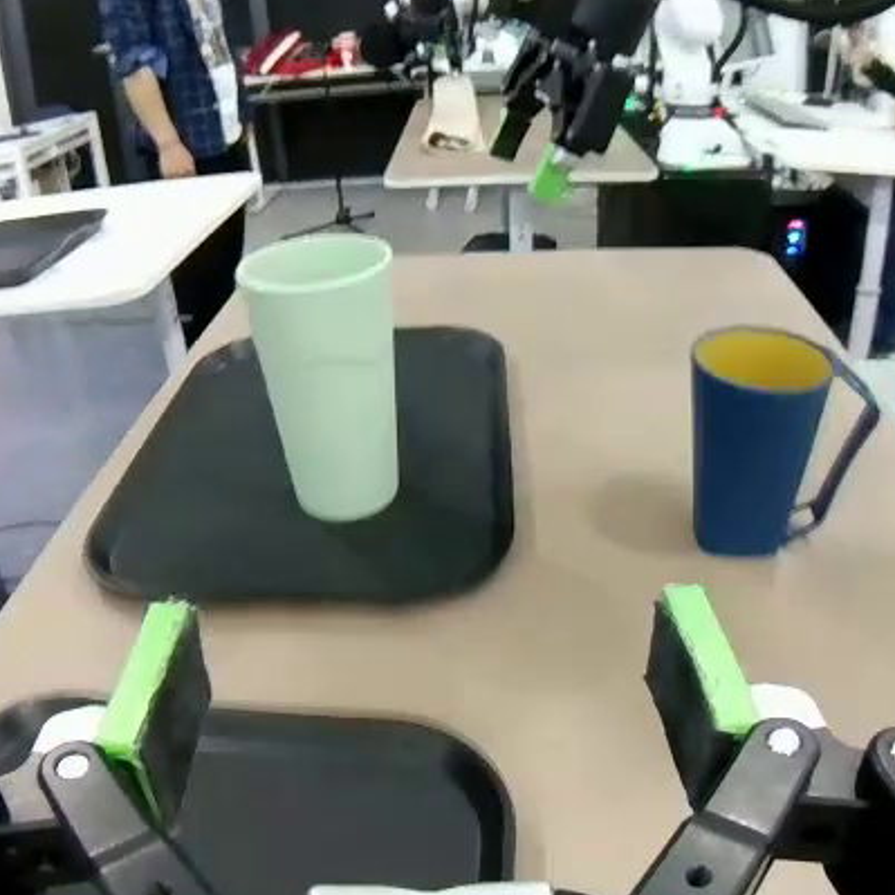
What distance separates the dark blue mug from the camera?
(A) 0.260 meters
(B) 0.393 meters
(B) 0.393 meters

How much is the width of the tall pale mint-green cup?
(A) 0.298 meters
(B) 0.120 meters
(C) 0.076 meters
(D) 0.189 meters
(C) 0.076 meters

Where along the depth axis is the tall pale mint-green cup, counting from the camera?
(A) 0.251 meters
(B) 0.443 meters
(B) 0.443 meters

What does the tall pale mint-green cup measure lengthwise?
(A) 0.080 meters
(B) 0.175 meters
(C) 0.017 meters
(D) 0.036 meters
(B) 0.175 meters

